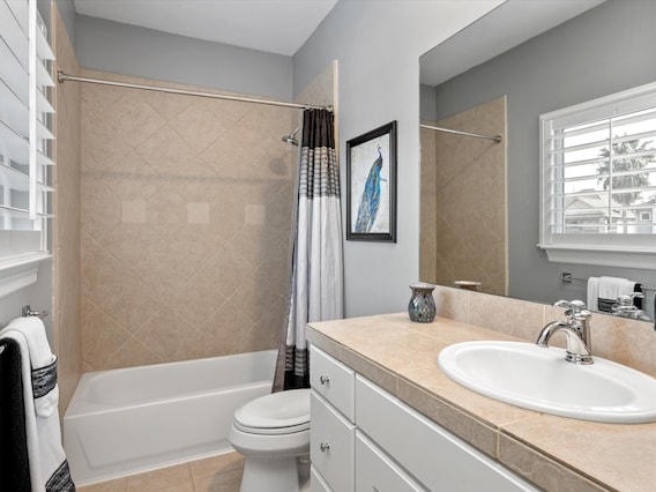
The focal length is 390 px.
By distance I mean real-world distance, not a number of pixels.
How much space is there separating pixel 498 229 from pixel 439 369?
2.09ft

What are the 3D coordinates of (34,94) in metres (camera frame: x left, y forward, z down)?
(0.88, 1.17, -0.45)

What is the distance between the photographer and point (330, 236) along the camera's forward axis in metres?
2.35

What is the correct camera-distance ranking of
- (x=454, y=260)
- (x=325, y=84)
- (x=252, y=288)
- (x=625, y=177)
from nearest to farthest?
(x=625, y=177), (x=454, y=260), (x=325, y=84), (x=252, y=288)

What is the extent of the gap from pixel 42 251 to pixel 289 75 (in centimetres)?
228

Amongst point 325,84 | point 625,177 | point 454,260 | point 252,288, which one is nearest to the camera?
point 625,177

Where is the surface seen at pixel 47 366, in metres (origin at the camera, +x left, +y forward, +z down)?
(0.83, 1.16, 0.36)

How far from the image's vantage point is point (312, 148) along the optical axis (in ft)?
7.86

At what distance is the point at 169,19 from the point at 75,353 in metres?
2.23

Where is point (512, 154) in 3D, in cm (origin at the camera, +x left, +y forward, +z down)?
(-62, 134, -31)

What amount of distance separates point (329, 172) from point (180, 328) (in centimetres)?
158

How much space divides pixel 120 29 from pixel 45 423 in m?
2.56

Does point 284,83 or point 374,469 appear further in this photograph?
point 284,83

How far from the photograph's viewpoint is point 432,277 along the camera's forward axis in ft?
5.53

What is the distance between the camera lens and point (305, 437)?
1.74m

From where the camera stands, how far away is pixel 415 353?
3.73 ft

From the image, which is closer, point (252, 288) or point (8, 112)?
point (8, 112)

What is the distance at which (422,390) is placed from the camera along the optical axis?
878 mm

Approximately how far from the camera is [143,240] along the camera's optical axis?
275cm

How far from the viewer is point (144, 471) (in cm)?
215

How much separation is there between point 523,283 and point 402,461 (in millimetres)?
696

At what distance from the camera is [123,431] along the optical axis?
2.09 m
